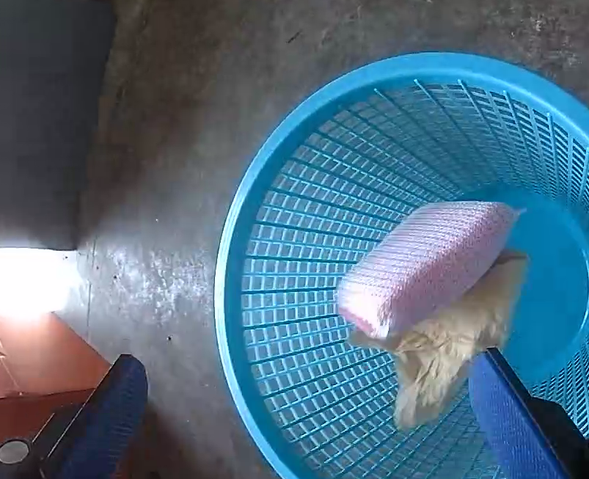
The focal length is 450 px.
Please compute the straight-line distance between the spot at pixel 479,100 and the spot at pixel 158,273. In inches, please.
23.0 inches.
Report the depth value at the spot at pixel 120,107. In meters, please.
0.807 meters.
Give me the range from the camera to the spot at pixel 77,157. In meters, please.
0.868 meters.
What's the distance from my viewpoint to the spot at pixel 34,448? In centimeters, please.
7.0 centimeters.
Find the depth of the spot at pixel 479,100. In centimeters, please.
20.2 centimeters.
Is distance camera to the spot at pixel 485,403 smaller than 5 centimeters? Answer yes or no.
No.
